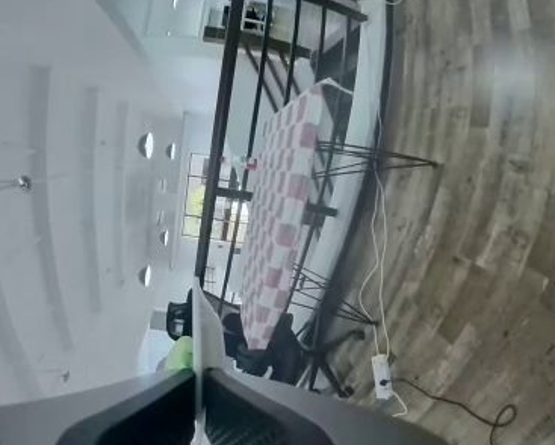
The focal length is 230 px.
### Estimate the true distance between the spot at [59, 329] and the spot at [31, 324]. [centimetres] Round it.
79

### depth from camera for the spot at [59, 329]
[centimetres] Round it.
272

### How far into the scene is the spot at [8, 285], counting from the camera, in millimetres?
1705

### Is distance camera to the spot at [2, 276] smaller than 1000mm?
No

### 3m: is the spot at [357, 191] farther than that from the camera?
No

